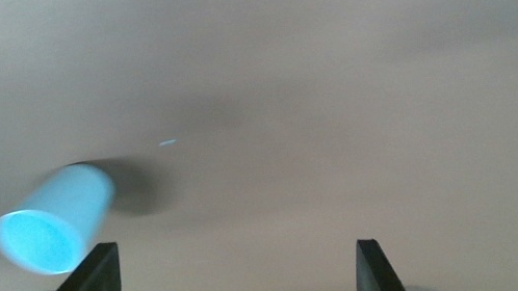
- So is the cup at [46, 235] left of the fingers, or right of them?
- left
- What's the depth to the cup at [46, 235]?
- around 0.36 m
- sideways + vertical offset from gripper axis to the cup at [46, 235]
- left by 0.18 m and down by 0.08 m
